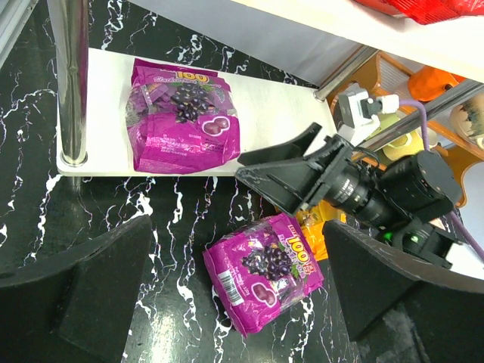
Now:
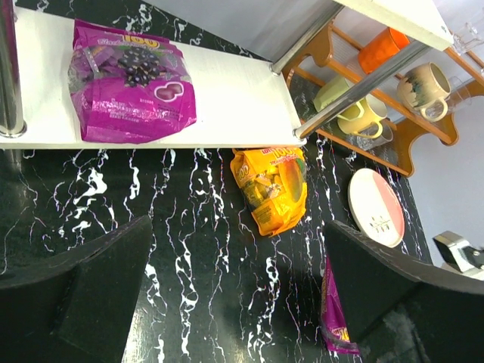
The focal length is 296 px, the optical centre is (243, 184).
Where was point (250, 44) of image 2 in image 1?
[295, 69]
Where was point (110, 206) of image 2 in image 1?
[155, 230]
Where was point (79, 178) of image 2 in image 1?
[128, 202]
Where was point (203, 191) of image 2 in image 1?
[242, 217]
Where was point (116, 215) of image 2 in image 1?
[160, 238]
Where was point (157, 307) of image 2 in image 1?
[192, 331]
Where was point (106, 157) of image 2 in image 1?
[153, 182]
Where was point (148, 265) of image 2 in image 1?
[186, 289]
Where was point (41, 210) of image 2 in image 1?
[94, 231]
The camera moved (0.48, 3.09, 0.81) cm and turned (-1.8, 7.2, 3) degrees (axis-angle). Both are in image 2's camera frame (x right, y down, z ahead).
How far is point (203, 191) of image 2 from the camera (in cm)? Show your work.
Match in image 1: (242, 217)
Lens distortion: small
With the camera's turn undone = (242, 217) rotated by (1.8, -7.2, -3) degrees = (206, 209)
Parallax in y = 209 - 191 = 18 px
Pixels from centre = 209 - 184 = 25 px
Depth = (focal length * move down - pixels from centre * move ahead) / parallax = (296 * 3.09 - 25 * 0.81) / 18 = (914.64 - 20.25) / 18 = 894.39 / 18 = 49.7 cm
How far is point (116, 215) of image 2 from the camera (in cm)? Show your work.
Match in image 1: (160, 238)
Lens distortion: small
With the camera's turn undone = (160, 238) rotated by (1.8, -7.2, -3) degrees = (122, 236)
Parallax in y = 236 - 215 = 21 px
Pixels from centre = 236 - 184 = 52 px
Depth = (focal length * move down - pixels from centre * move ahead) / parallax = (296 * 3.09 - 52 * 0.81) / 21 = (914.64 - 42.12) / 21 = 872.52 / 21 = 41.5 cm
